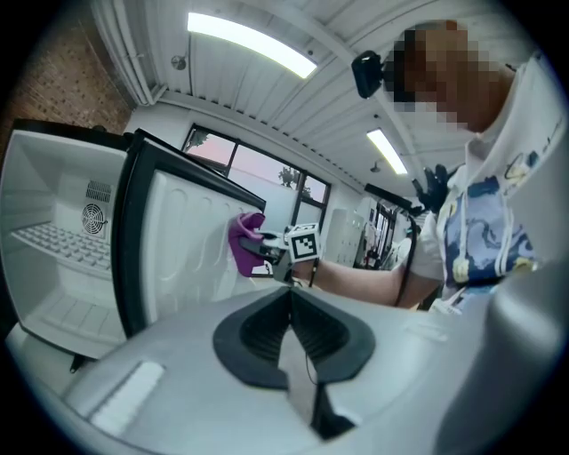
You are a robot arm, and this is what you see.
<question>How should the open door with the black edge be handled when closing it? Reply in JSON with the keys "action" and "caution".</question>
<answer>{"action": "push the door gently until it shuts", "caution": "make sure hands and tools are clear of the edge first"}</answer>
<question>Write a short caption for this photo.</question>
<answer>A person wearing a patterned apron reaches out beside an open appliance in a room with a white ceiling.</answer>
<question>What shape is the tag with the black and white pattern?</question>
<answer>Square</answer>
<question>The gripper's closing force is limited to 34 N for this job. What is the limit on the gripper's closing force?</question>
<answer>34 N</answer>
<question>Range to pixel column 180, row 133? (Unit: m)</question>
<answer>1.52 m</answer>
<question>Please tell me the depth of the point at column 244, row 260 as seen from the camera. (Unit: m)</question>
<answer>0.33 m</answer>
